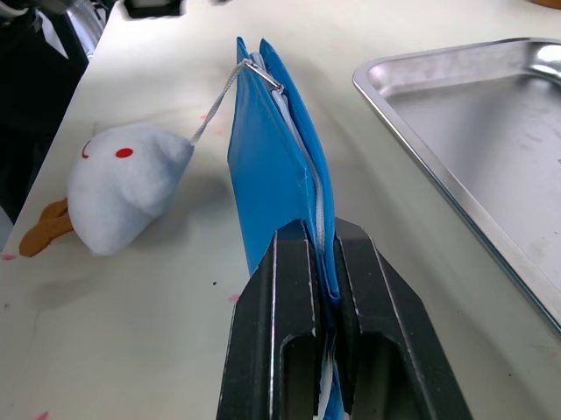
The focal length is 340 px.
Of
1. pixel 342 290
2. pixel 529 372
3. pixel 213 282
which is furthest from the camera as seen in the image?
pixel 213 282

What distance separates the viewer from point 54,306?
156 millimetres

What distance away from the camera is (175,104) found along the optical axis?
0.30 meters

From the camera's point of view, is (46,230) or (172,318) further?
(46,230)

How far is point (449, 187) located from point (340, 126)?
0.10 metres

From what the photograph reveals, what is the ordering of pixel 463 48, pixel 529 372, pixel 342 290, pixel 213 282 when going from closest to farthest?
pixel 342 290 → pixel 529 372 → pixel 213 282 → pixel 463 48

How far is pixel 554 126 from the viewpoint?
0.823 feet

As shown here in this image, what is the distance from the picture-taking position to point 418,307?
2.48 inches

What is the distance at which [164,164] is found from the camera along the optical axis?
0.17 metres

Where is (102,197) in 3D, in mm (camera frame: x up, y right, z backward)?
(5, -85, -163)

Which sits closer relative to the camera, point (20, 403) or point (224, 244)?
point (20, 403)

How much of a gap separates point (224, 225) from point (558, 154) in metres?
0.22

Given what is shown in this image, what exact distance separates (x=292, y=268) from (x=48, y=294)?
0.15 m

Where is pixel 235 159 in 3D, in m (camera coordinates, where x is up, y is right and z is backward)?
(0.028, -0.026, -0.197)

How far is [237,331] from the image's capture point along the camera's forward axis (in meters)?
0.06

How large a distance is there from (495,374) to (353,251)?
0.10 metres

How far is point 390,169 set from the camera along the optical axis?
0.703 ft

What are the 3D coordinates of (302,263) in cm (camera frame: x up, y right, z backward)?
(-1.1, 0.5, -6.9)

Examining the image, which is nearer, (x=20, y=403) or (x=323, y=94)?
(x=20, y=403)

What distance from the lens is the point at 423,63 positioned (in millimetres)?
289

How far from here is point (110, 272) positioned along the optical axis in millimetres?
167

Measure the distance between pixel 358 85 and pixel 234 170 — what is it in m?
0.14

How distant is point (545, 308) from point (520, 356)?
2.3 cm
